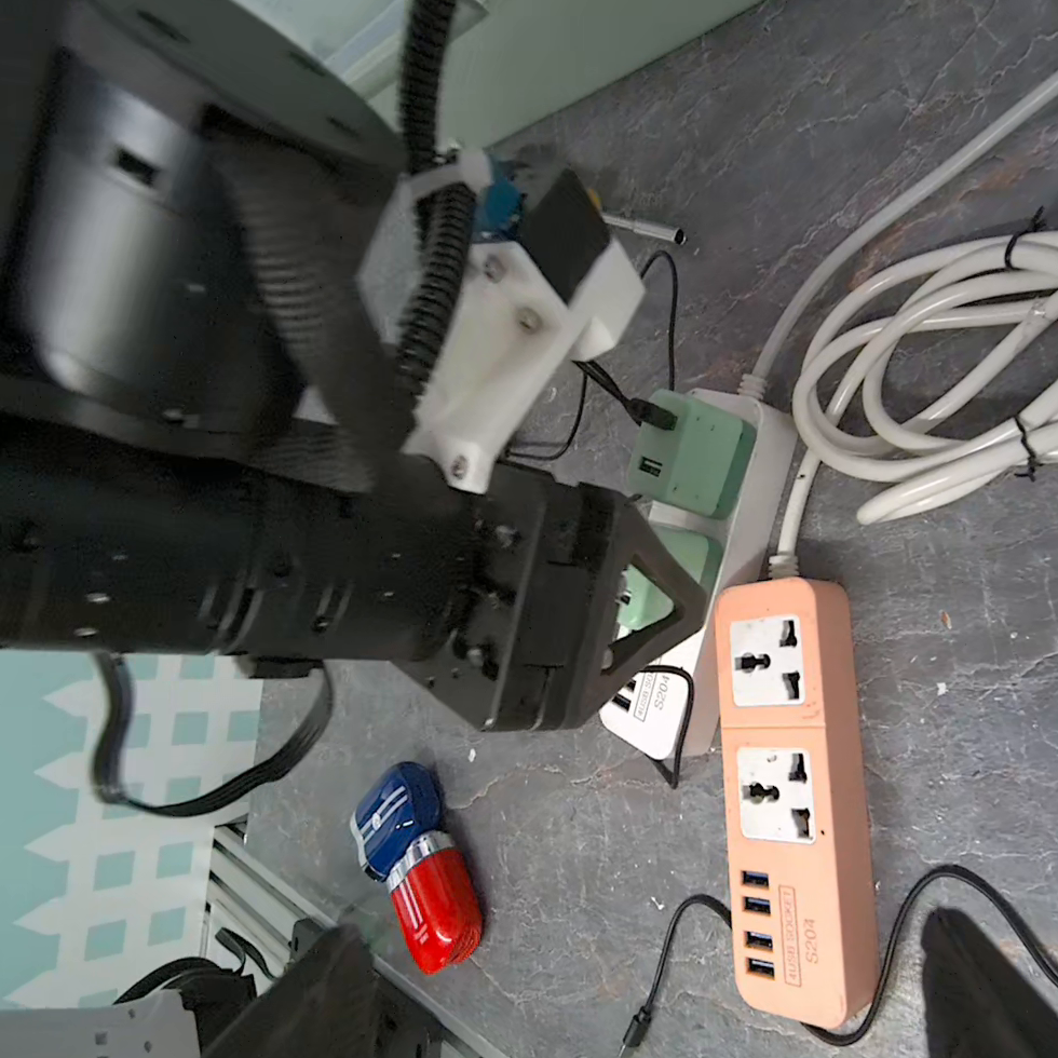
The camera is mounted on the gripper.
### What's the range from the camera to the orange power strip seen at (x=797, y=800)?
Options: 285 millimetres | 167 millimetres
285 millimetres

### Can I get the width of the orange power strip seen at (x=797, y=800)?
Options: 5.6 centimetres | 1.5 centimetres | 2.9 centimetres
5.6 centimetres

